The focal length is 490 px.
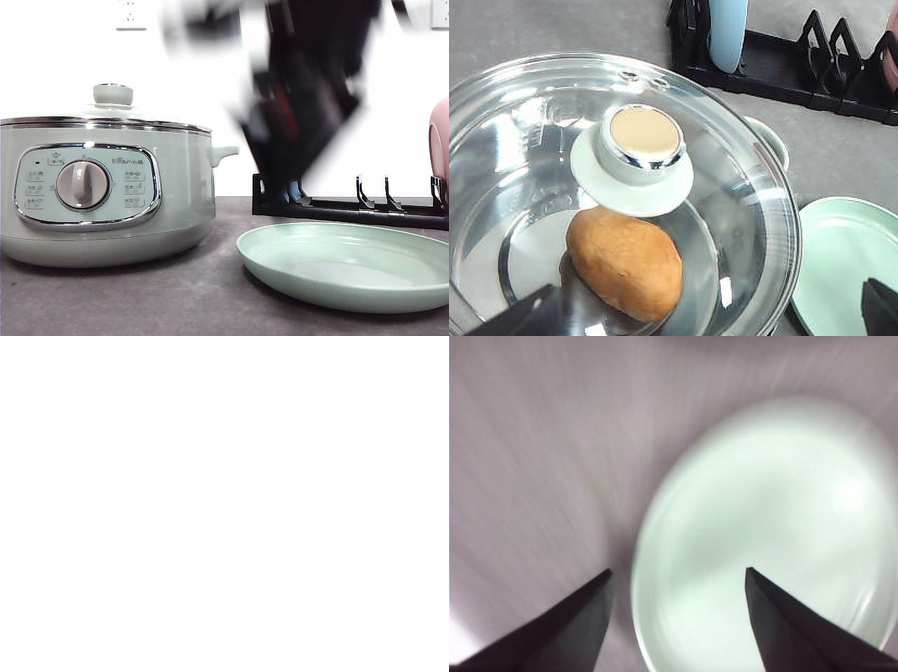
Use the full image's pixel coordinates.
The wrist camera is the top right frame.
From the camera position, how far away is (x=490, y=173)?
36.2cm

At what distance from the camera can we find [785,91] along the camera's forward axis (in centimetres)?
64.0

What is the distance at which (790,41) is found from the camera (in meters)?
0.704

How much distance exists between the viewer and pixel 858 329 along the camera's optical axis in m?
0.464

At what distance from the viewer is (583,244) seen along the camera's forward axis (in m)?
0.336

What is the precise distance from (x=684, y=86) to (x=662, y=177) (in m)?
0.134

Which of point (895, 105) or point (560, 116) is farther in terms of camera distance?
point (895, 105)

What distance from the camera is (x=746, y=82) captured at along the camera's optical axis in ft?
2.049

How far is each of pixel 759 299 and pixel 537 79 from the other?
21.4 cm

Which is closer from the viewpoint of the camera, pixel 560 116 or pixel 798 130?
pixel 560 116

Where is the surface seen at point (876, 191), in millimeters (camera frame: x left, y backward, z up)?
(-252, -597, -30)

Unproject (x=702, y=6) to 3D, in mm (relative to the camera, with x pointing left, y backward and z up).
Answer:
(-36, -599, 195)

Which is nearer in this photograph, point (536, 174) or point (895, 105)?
point (536, 174)

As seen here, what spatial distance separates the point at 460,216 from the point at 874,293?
297 millimetres

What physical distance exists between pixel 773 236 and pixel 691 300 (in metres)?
0.095

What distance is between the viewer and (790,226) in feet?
1.107

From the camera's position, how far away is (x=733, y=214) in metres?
0.394
